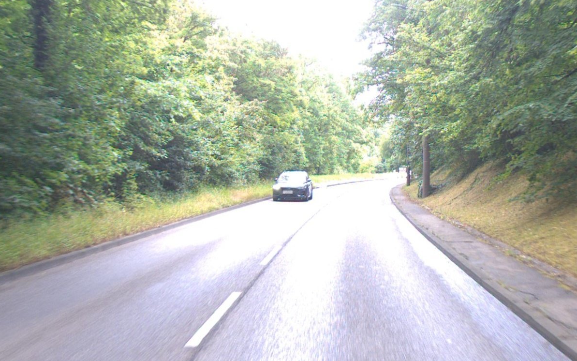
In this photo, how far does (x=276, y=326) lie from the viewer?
26.0ft

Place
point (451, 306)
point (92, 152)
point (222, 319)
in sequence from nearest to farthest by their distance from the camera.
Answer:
1. point (222, 319)
2. point (451, 306)
3. point (92, 152)

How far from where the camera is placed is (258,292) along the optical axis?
1010cm

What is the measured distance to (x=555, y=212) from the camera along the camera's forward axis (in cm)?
1676

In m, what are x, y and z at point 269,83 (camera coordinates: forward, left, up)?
(51.45, 1.24, 6.06)

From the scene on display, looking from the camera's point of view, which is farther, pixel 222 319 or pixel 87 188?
pixel 87 188

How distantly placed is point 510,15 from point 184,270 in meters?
10.00

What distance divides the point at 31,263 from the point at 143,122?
14.5 m

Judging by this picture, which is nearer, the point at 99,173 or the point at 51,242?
the point at 51,242

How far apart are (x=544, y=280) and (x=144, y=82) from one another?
15857 mm

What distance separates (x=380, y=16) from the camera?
5123 centimetres

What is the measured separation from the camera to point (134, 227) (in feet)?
60.3

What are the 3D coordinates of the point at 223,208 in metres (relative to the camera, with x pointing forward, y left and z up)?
(29.51, 2.42, -0.99)

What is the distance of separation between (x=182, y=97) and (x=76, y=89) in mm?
8142

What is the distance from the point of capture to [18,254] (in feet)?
38.8

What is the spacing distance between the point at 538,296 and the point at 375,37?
4681 cm

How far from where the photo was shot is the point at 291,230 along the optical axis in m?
20.0

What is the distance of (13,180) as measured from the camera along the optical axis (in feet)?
55.2

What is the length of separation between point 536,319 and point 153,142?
20.2 metres

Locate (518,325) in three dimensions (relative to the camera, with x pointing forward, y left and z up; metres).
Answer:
(7.77, -2.33, -1.40)

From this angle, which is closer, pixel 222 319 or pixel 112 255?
pixel 222 319

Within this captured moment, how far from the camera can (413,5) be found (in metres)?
37.9

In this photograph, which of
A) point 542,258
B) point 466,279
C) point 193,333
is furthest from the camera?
point 542,258
